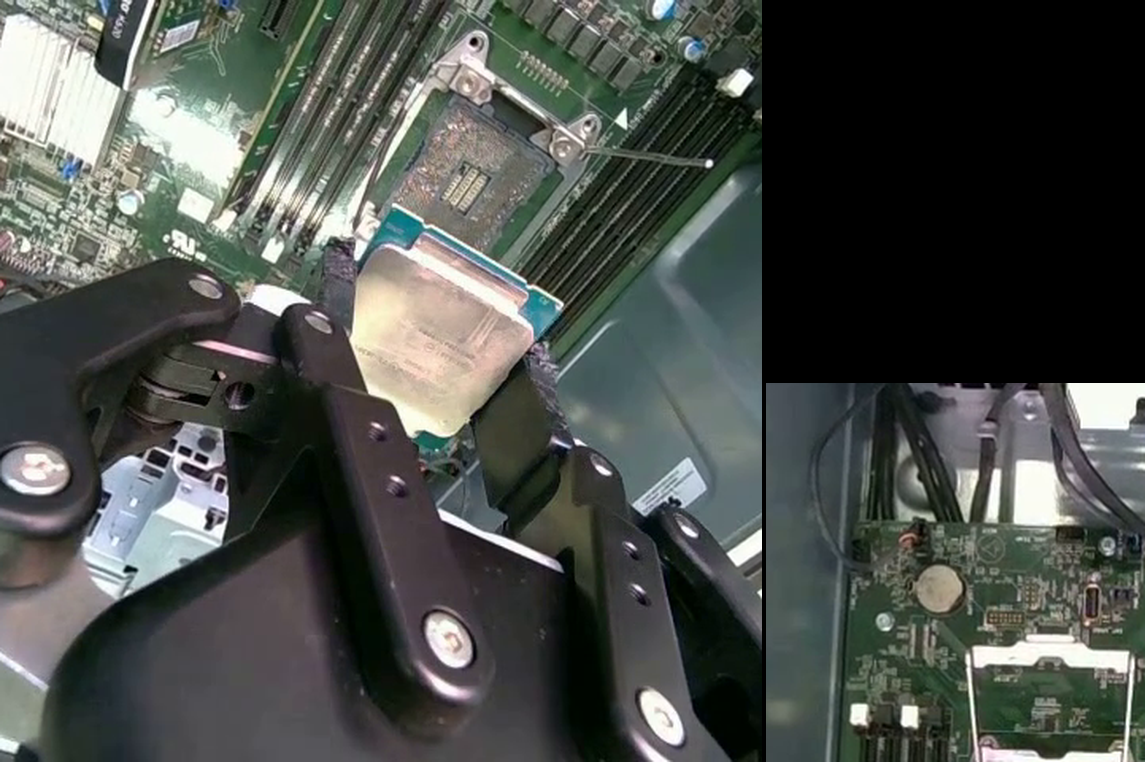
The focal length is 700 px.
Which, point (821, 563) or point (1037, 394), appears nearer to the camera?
point (821, 563)

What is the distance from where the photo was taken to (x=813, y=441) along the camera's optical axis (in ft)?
0.930

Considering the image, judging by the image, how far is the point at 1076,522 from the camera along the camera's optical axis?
31.3 cm

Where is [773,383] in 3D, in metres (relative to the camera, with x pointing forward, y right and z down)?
(0.244, -0.057, -0.059)

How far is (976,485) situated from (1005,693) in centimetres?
9.9

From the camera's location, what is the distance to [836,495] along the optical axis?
0.996 feet

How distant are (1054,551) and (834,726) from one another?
4.65 inches

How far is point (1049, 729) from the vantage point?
284 millimetres

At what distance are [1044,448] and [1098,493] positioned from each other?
8.1 cm

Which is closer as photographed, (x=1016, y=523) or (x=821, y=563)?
(x=821, y=563)

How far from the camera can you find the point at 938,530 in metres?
0.311

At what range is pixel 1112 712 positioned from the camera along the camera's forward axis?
11.06 inches

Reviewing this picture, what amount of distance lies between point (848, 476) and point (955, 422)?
58 millimetres

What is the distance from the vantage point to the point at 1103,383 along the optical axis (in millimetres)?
224

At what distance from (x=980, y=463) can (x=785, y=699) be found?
14.0 centimetres

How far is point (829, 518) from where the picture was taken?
0.297 meters

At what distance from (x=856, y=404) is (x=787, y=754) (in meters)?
0.143

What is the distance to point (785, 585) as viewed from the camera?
256 mm

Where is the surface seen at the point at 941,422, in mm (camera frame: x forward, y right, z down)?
(338, -5, -69)

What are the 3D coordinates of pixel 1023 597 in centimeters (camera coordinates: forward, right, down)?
(29.8, 2.9, 1.1)
